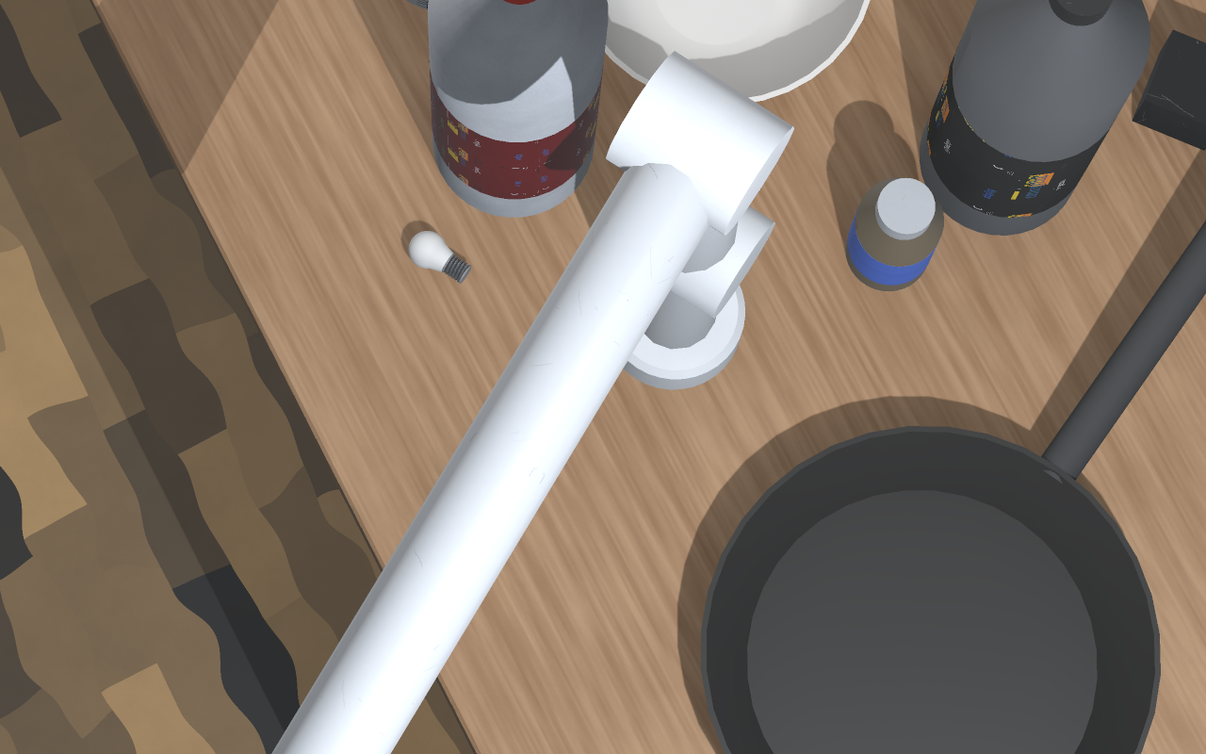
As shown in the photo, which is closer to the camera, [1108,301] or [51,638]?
[1108,301]

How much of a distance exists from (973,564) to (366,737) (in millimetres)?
524

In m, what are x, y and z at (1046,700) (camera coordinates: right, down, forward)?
(0.234, 0.171, 2.121)

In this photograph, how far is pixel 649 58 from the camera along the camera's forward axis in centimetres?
217.0

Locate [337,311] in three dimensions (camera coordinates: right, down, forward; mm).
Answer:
(-142, -35, 2156)

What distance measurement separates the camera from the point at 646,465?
2144 millimetres

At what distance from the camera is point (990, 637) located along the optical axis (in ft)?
6.977

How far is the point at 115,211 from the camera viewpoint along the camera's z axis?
114.58 inches

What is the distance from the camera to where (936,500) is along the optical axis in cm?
214.1

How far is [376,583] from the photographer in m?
1.727

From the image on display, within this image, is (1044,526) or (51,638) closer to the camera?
(1044,526)

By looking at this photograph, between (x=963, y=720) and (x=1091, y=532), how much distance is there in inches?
4.73

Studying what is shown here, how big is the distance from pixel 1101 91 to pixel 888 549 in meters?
0.314

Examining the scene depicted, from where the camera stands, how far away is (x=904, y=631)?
2126 mm

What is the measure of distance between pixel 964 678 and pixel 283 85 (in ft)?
1.598

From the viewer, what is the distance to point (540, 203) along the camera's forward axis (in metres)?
2.149
